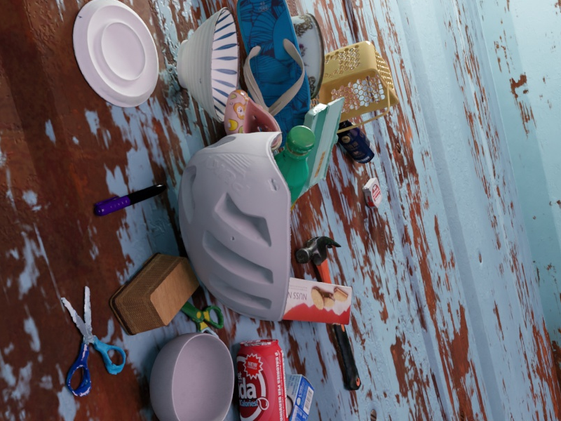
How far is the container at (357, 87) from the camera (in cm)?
130.9
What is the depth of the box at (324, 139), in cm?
122.9
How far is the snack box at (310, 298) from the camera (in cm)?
114.5
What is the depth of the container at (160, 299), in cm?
86.3
